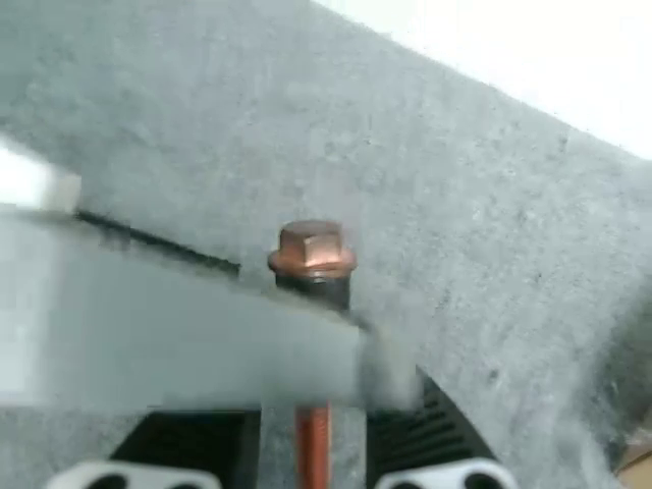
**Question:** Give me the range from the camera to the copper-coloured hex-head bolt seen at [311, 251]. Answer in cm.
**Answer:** Close to 9.2 cm.

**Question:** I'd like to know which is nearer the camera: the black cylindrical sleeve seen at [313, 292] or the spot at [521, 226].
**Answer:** It's the black cylindrical sleeve seen at [313, 292].

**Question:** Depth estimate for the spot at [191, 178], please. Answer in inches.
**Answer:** Around 11.2 in.

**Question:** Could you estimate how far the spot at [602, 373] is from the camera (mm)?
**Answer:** 231 mm, roughly.

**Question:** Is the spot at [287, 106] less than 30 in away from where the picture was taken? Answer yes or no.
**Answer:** yes

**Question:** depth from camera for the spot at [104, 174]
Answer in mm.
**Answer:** 275 mm, roughly.

